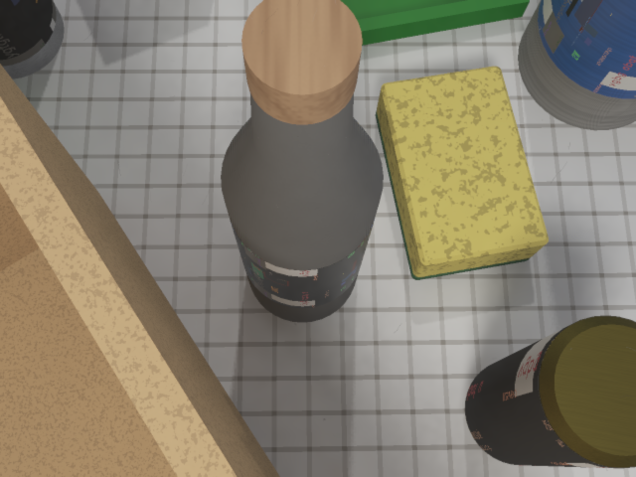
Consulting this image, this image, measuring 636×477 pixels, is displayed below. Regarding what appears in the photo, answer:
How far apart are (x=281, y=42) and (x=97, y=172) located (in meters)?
0.262

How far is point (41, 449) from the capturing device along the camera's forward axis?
0.374 metres

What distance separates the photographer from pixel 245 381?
1.276 feet

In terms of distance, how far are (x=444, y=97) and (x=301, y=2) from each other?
0.222 meters

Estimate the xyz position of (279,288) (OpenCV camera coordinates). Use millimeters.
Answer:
(-17, 22, 326)

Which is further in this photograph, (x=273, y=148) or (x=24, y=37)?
(x=24, y=37)

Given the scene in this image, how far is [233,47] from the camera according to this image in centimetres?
44.4

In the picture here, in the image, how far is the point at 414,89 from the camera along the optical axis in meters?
0.399

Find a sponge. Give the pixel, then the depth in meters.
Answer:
(458, 173), 0.386 meters

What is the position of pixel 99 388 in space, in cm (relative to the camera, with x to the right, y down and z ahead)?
(-11.2, 7.7, 38.3)

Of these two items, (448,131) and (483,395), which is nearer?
(483,395)

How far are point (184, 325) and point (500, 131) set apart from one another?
0.196 m

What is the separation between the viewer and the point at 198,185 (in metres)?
0.419

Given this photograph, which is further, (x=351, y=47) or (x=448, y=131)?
(x=448, y=131)

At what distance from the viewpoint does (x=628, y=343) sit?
26.3 cm

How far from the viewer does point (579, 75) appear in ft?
1.280

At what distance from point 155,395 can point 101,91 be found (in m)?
0.303

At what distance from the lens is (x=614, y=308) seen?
40.4cm
